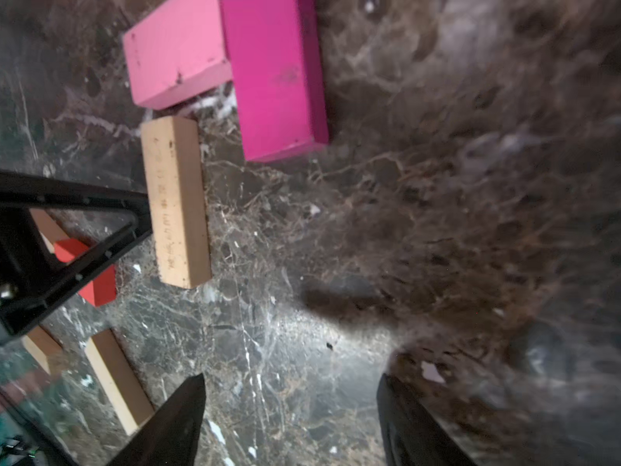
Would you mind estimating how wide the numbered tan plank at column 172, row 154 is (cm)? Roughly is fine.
Maybe 3cm.
